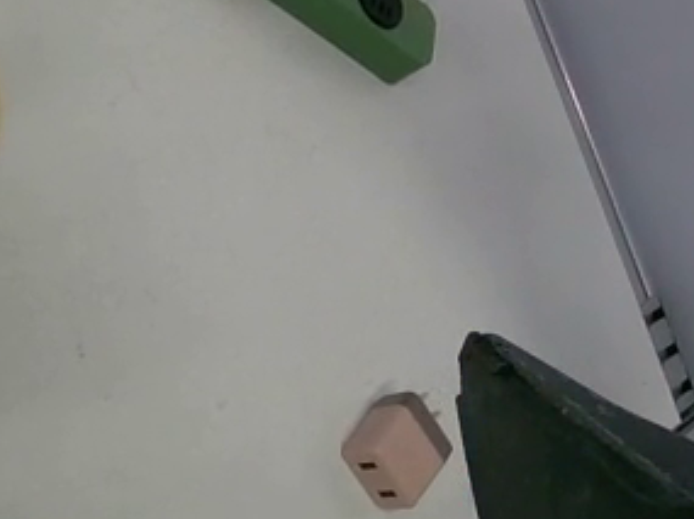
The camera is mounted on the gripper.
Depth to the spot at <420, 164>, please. Close to 59.2 centimetres.
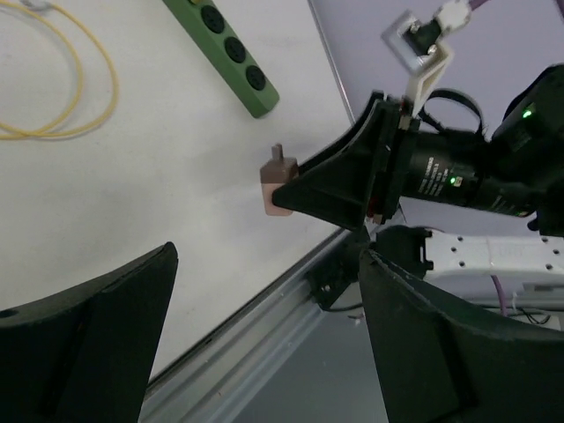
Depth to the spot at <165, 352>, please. Close to 35.2 centimetres.
